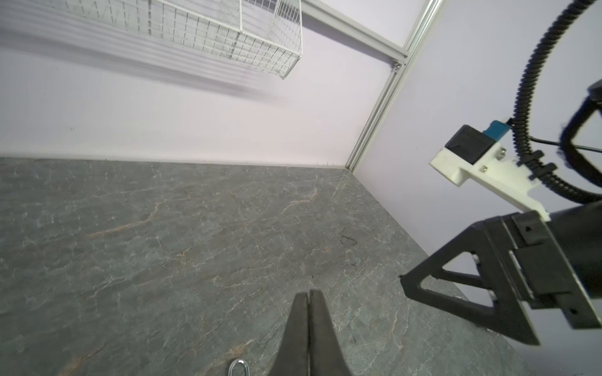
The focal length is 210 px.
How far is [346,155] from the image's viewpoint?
847 mm

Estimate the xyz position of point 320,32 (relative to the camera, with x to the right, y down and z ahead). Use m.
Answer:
(0.038, -0.360, 0.530)

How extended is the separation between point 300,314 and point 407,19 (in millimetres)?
791

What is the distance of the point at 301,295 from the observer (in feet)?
0.290

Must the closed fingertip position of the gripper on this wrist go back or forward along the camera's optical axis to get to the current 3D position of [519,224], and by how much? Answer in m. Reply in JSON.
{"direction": "forward", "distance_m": 0.043}

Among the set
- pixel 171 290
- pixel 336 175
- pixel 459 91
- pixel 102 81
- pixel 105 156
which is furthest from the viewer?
pixel 336 175

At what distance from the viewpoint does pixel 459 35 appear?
0.571 meters

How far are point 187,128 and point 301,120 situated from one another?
12.51 inches

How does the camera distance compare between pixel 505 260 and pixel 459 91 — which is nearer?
pixel 505 260

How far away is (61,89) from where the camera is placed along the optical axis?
381 mm

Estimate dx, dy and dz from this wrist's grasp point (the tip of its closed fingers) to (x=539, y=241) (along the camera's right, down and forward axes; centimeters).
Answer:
(14.6, -1.9, 3.7)

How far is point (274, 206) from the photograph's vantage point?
516 millimetres

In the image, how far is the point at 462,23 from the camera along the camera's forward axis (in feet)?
1.848

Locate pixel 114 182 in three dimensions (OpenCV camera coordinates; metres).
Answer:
(-0.368, -0.005, 0.407)

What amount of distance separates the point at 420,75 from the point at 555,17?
271mm

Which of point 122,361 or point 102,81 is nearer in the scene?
point 122,361

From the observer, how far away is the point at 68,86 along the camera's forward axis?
1.255 feet

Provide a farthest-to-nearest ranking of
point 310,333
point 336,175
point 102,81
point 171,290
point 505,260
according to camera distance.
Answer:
point 336,175, point 102,81, point 171,290, point 505,260, point 310,333

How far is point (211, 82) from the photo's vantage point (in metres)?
0.489

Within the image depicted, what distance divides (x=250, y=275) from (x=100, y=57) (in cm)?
45.6

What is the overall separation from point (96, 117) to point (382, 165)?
771 millimetres

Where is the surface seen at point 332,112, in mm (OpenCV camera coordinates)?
(92, -223, 696)

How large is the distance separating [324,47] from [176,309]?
61.2 centimetres

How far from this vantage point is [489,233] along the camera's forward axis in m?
0.136

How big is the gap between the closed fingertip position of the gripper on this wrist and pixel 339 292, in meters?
0.336

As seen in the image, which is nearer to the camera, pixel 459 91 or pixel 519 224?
pixel 519 224

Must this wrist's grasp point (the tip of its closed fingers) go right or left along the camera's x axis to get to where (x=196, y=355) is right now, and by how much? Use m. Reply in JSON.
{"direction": "left", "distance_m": 0.132}
